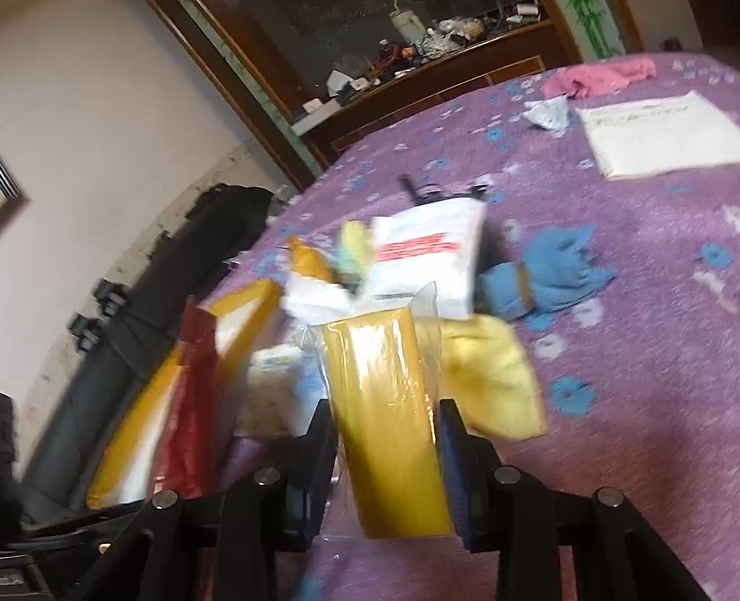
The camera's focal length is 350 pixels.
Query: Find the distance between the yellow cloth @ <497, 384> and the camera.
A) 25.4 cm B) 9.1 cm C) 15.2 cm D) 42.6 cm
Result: C)
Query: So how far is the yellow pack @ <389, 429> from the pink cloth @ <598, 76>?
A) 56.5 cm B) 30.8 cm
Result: A)
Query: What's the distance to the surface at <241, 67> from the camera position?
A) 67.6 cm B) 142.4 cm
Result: B)
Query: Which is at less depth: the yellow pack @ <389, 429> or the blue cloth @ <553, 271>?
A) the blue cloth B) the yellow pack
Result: B)
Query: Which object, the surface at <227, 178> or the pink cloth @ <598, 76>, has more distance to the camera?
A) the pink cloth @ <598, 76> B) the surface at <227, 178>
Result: B)
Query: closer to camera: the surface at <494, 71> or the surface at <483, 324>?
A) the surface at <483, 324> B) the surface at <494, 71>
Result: A)
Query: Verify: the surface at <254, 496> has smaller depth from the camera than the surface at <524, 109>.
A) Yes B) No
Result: A)
